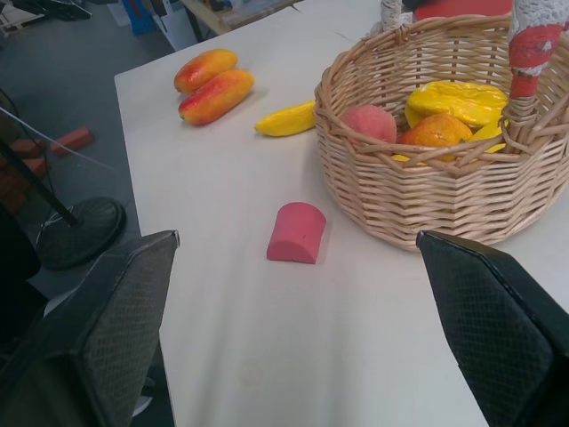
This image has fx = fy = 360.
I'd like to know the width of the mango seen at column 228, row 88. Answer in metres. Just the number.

0.043

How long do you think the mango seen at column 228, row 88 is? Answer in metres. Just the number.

0.110

